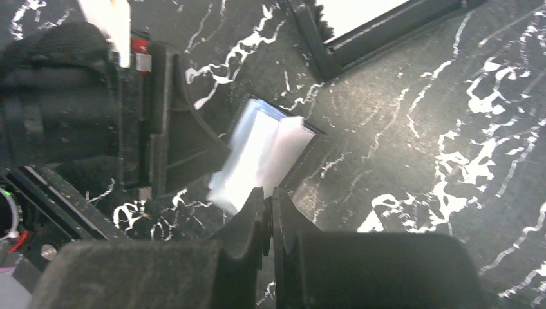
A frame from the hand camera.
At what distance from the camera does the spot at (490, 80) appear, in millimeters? 216 millimeters.
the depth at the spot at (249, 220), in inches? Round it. 4 inches.
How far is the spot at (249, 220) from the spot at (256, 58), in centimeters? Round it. 19 centimeters.
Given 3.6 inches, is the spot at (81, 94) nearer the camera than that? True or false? False.
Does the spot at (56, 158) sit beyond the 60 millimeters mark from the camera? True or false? True.
